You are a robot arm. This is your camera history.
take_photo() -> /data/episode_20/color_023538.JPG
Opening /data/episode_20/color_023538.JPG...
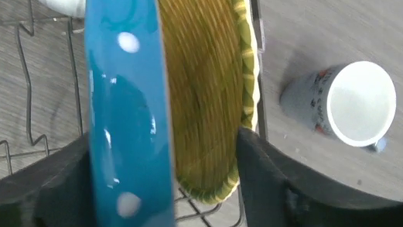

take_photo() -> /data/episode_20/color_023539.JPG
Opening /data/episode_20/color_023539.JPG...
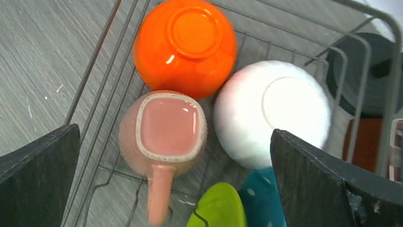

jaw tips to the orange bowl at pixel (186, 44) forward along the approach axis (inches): 5.9
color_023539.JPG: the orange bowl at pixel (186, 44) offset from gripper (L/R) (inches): 0.4 to the right
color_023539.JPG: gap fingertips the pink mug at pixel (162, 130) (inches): 3.7
